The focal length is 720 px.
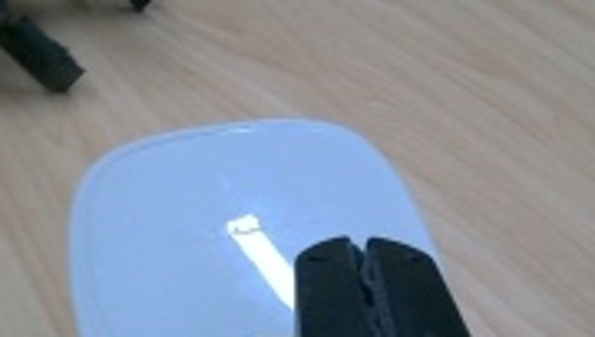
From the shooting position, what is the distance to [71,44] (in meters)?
0.425

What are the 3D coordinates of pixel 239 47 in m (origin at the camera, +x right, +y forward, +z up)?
(-0.034, 0.428, 0.069)

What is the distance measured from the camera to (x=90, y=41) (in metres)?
0.427

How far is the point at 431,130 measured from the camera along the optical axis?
37.1cm

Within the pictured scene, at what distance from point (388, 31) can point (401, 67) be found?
0.039 metres

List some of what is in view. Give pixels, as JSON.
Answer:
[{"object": "white lid", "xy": [239, 262]}]

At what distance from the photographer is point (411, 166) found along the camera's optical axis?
34.8 centimetres

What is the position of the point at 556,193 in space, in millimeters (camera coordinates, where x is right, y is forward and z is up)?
(121, 336, -12)

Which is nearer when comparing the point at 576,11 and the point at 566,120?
the point at 566,120

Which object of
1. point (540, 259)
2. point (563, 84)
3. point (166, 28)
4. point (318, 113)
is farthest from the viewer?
point (166, 28)

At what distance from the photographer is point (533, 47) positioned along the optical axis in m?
0.435

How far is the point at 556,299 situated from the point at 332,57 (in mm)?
198

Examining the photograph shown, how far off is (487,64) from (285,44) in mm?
117

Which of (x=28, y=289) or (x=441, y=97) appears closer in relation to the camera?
(x=28, y=289)

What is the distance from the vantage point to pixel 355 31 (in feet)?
1.457

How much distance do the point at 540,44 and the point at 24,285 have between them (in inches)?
12.60

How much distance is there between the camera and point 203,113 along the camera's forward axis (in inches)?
14.77

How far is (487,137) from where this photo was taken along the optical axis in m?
0.367
